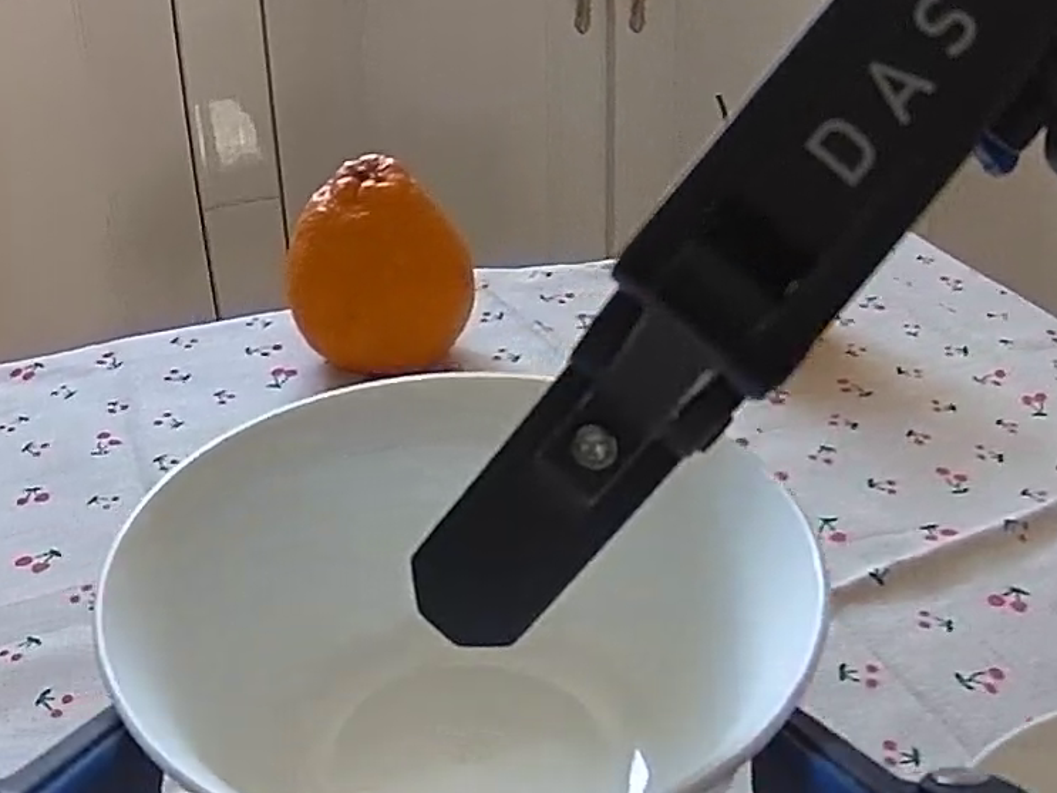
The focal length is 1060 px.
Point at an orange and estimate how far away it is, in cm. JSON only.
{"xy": [381, 264], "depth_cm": 43.4}
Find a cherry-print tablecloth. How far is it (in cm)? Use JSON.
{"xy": [972, 491], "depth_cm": 38.3}
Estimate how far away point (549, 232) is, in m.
1.22
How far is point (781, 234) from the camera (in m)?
0.09
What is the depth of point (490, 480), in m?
0.12
